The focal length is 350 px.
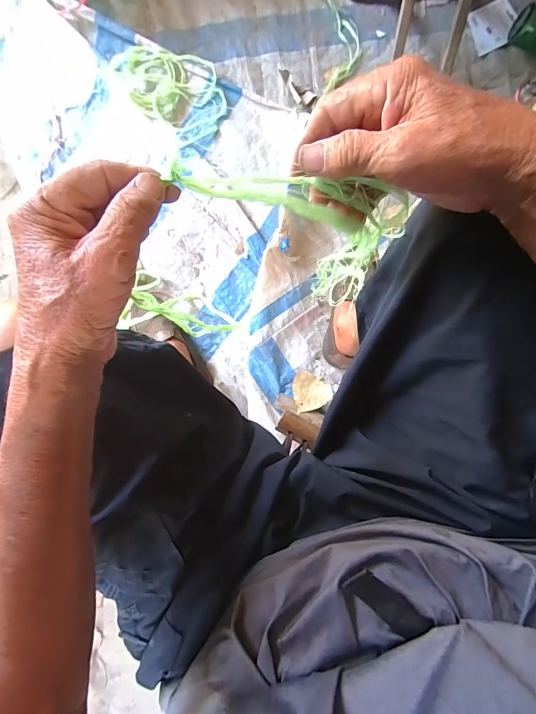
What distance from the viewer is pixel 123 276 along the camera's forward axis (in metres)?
0.198

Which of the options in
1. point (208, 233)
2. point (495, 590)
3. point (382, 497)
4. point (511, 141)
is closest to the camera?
point (511, 141)

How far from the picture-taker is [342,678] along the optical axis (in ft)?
0.781

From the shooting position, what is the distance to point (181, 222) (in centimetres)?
83.1

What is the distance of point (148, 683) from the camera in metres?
0.338

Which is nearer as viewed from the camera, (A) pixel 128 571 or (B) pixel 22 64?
(A) pixel 128 571

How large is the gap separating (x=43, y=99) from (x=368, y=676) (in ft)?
4.087

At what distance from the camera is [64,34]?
86.3 centimetres

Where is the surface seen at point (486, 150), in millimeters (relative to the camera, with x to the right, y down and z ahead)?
(119, -113, 191)

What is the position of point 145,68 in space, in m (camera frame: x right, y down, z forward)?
(-0.299, -0.702, 0.851)

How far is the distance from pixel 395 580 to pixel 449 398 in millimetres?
159

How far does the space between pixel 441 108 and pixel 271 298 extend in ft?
1.920

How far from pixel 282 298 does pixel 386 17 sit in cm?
76.0

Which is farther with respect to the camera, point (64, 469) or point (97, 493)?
point (97, 493)

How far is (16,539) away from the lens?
7.66 inches

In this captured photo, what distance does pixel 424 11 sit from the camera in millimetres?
866

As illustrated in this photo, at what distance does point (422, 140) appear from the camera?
0.196 metres

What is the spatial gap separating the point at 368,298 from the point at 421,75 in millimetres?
237

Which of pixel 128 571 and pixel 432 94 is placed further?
pixel 128 571

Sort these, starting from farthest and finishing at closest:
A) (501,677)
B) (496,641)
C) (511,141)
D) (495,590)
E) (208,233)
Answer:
(208,233), (495,590), (496,641), (501,677), (511,141)

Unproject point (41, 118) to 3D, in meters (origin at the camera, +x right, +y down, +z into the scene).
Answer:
(-0.567, -0.596, 0.875)

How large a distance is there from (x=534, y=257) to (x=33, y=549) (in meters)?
0.367

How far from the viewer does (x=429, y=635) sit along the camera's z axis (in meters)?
0.245
